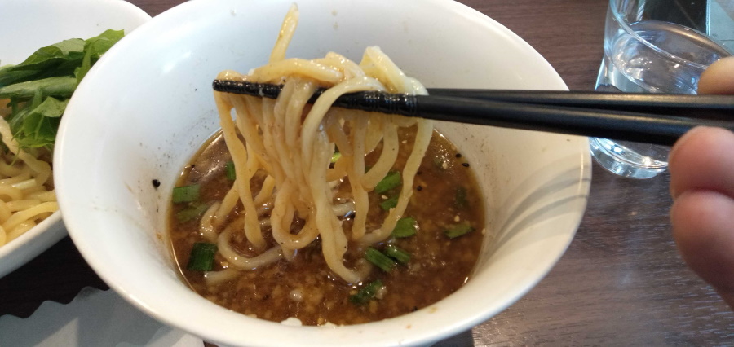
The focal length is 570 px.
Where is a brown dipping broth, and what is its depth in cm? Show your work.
Location: (311, 267)
Opposite edges: (179, 265), (482, 230)
Apparent size = √((482 − 179)² + (265 − 230)²) = 305 px
True size ≈ 10.0 cm
Distance from the camera = focal length × true size ÷ apparent size = 570 × 10.0 ÷ 305 = 18.7 cm
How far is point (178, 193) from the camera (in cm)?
20.6
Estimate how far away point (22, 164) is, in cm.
23.0
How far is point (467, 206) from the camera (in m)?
0.203
